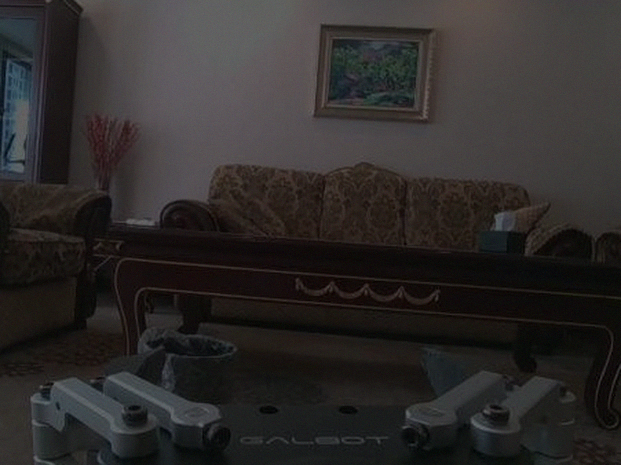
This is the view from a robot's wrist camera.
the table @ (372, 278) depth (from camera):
1.7 m
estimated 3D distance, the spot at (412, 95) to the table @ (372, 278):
2.4 m
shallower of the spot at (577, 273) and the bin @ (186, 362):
the bin @ (186, 362)
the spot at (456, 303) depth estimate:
1.7 m
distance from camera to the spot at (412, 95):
3.8 m
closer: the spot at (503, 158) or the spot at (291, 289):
the spot at (291, 289)
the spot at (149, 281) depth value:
1.7 m
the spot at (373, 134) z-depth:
3.8 m
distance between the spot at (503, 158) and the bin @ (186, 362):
3.2 m
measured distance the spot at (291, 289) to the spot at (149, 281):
0.5 m
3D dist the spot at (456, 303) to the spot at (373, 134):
2.3 m
